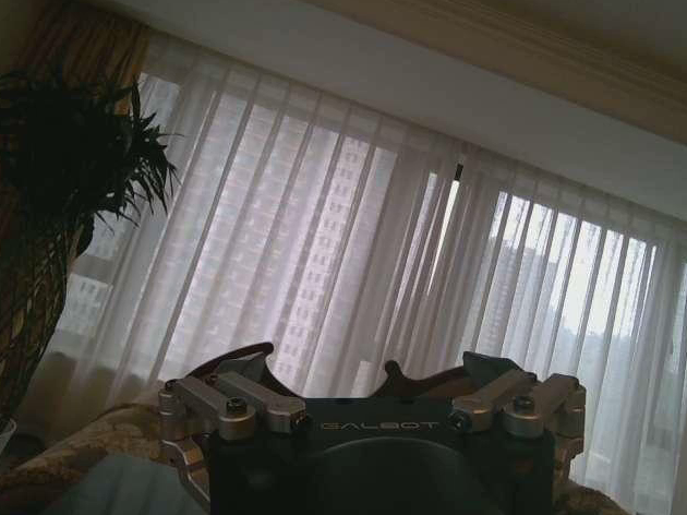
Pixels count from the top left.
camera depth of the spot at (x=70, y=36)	2.3 m
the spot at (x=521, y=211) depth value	2.7 m
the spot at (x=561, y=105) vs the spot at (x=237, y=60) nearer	the spot at (x=561, y=105)
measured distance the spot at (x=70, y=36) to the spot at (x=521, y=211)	2.8 m
